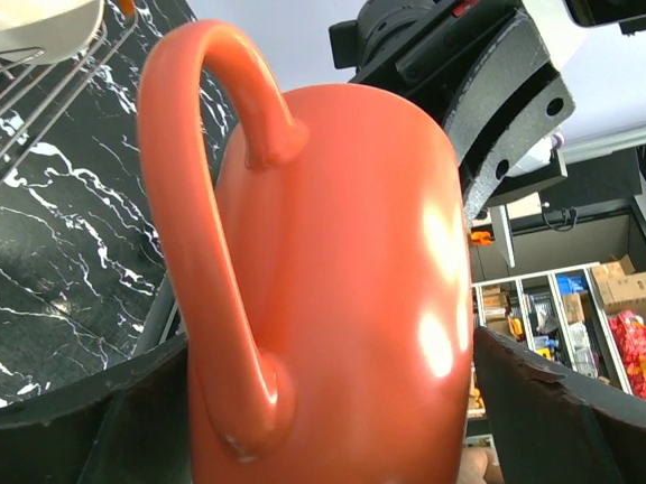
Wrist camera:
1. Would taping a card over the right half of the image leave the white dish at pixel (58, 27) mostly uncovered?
Yes.
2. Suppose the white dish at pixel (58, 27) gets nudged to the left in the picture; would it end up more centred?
No.
